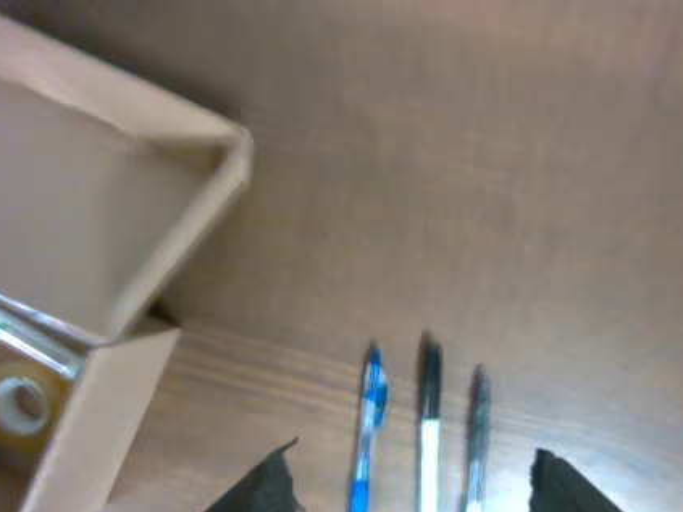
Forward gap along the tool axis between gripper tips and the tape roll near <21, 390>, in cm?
21 cm

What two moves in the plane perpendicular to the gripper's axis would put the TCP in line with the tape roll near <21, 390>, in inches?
Left: 10 in; down: 5 in

